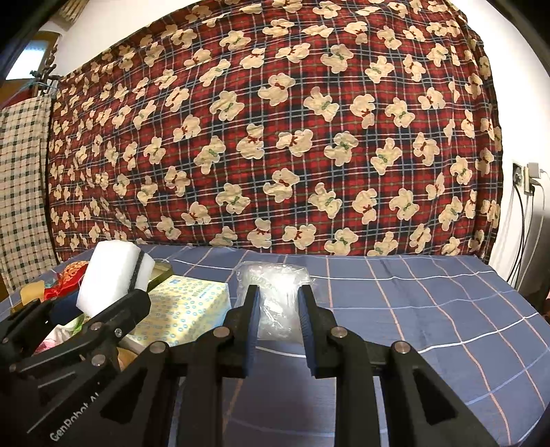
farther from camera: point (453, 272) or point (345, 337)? point (453, 272)
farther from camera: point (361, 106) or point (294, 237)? point (294, 237)
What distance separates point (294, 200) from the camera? about 44.0 cm
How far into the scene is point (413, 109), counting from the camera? about 33.6 cm
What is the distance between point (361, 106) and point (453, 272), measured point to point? about 40.5 cm
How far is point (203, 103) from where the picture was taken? about 37.5 cm
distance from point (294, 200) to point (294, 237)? about 8.6 cm
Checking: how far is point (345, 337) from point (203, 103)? about 48.6 cm
